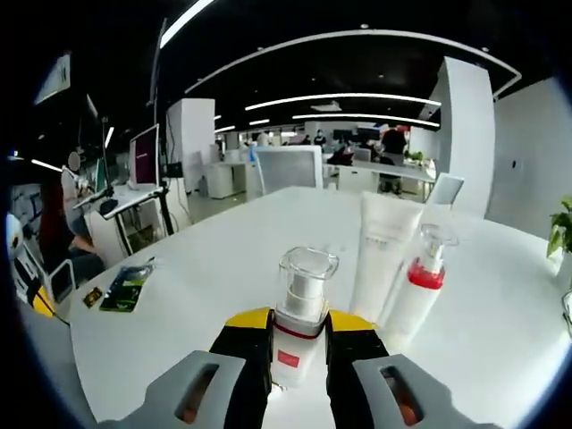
Q1. From the camera's point of view, which is nearer: pixel (298,340) or pixel (391,81)?
A. pixel (391,81) B. pixel (298,340)
A1. B

Q2. What's the distance to pixel (399,193) from the camera position?
A. 2.34 meters B. 0.94 meters C. 3.68 meters D. 1.48 meters
A2. C

Q3. Who's farther from the camera here, pixel (268,329) or pixel (415,98)?
A. pixel (268,329) B. pixel (415,98)
A3. B

Q4. depth from camera for pixel (355,110)
A. 17.04 meters B. 4.95 meters C. 2.66 meters D. 9.18 meters
A4. B

Q5. What's the camera's distance to pixel (233,379)?
A. 0.02 meters B. 0.04 meters C. 0.19 meters D. 0.09 meters
A5. B

